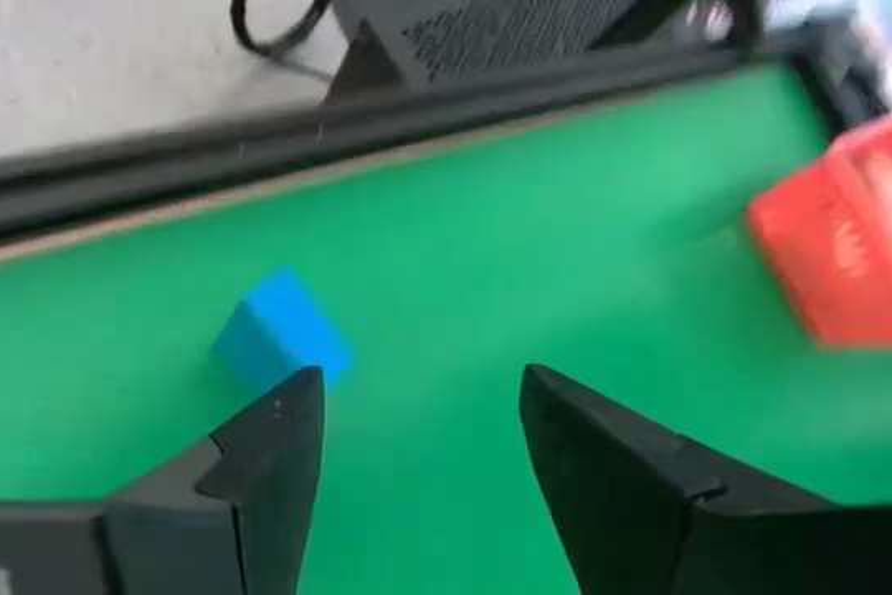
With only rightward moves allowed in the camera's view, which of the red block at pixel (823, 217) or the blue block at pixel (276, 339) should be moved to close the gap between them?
the blue block
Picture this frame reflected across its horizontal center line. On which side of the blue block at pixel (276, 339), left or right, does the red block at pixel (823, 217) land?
right
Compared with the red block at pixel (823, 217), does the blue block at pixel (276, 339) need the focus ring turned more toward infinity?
no
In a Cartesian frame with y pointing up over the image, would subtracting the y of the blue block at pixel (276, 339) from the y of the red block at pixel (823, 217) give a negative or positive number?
positive
